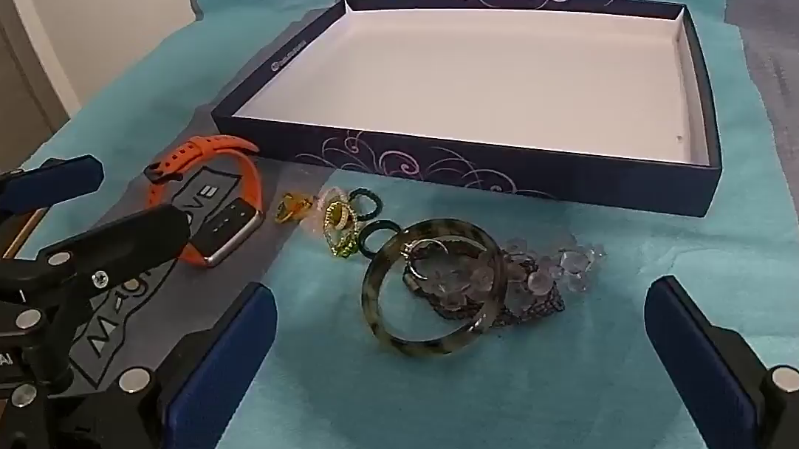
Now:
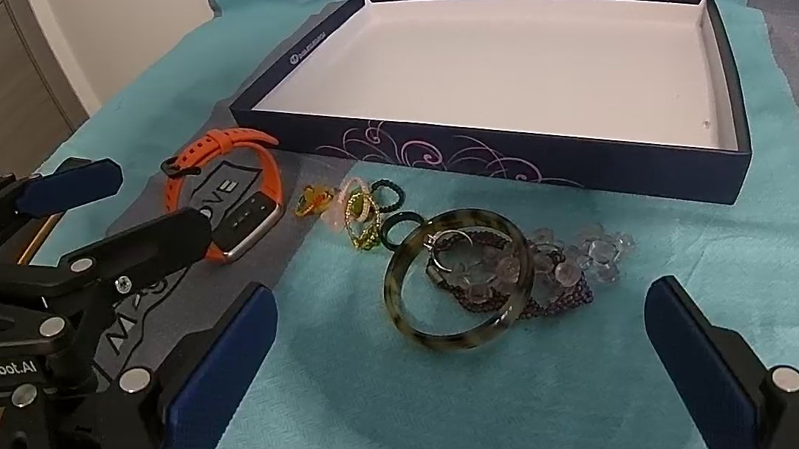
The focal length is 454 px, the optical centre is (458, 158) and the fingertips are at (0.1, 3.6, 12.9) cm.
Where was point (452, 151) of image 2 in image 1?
[429, 161]
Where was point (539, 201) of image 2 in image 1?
[513, 212]
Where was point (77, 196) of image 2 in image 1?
[58, 193]
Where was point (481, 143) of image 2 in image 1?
[458, 155]
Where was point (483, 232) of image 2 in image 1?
[458, 242]
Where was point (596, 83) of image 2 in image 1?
[571, 96]
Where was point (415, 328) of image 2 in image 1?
[391, 334]
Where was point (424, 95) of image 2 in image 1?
[402, 105]
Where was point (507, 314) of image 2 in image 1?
[481, 321]
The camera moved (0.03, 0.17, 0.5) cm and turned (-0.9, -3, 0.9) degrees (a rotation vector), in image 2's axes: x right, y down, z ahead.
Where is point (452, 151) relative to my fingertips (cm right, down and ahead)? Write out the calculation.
In image 1: (429, 161)
Lens distortion: small
With the camera's turn undone = (429, 161) rotated by (0.9, 3, -0.9) degrees = (453, 154)
Shift in y = 154 - 151 = 3 px, too small to triangulate
Estimated depth ≈ 21.9 cm
Right of the camera = (x - centre x) · depth / focal length = (452 - 458) · 21.9 / 454 = -0.3 cm
Down from the camera = (y - centre y) · depth / focal length = (151 - 158) · 21.9 / 454 = -0.3 cm
From the fingertips = (right, down, depth) - fingertips = (-0.3, -0.3, 21.9) - (0.1, 3.6, 12.9) = (-0.4, -3.9, 9.0) cm
If I closed now, would that point be between the fingertips? no
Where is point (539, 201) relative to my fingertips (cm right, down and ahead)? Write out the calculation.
In image 1: (513, 212)
Lens distortion: small
With the camera's turn undone = (513, 212) rotated by (0.9, 3, -0.9) degrees = (538, 204)
Shift in y = 204 - 201 = 3 px, too small to triangulate
Estimated depth ≈ 20.7 cm
Right of the camera = (x - centre x) · depth / focal length = (539 - 458) · 20.7 / 454 = 3.7 cm
Down from the camera = (y - centre y) · depth / focal length = (201 - 158) · 20.7 / 454 = 2.0 cm
From the fingertips = (right, down, depth) - fingertips = (3.7, 2.0, 20.7) - (0.1, 3.6, 12.9) = (3.6, -1.6, 7.8) cm
If I closed now, would that point be between the fingertips? no
